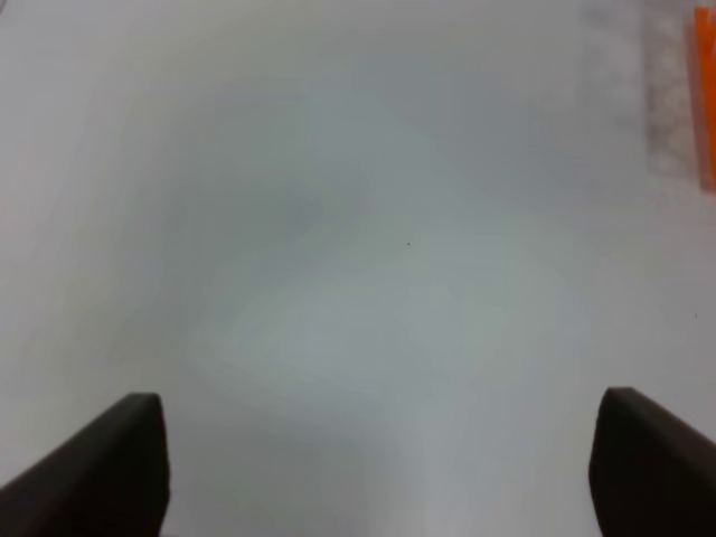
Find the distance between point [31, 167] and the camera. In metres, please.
approx. 0.389 m
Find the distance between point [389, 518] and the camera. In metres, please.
approx. 0.320 m
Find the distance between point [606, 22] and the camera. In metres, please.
approx. 0.505 m
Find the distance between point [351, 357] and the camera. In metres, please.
approx. 0.355 m
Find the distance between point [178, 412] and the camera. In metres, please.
approx. 0.333 m
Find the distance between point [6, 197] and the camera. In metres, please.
approx. 0.378 m
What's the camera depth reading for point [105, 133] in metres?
approx. 0.405 m
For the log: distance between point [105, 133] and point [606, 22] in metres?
approx. 0.361 m
